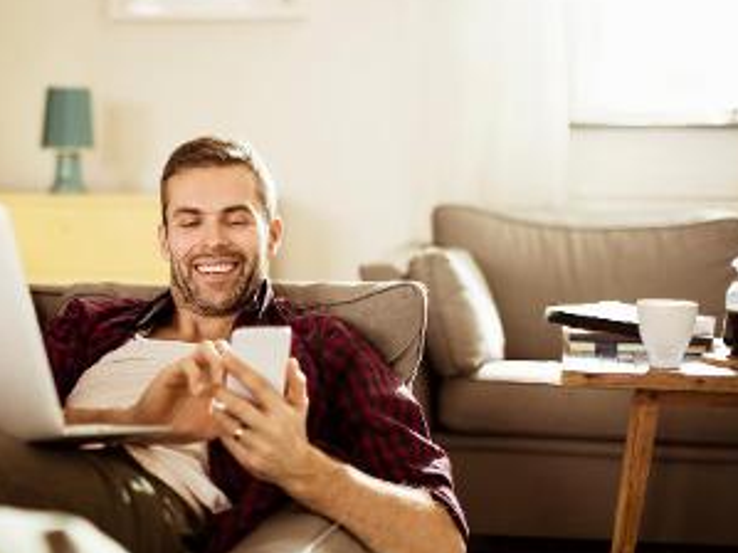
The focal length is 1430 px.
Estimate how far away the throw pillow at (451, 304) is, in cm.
345.9
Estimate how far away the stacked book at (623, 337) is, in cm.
267.6
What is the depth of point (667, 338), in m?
2.484
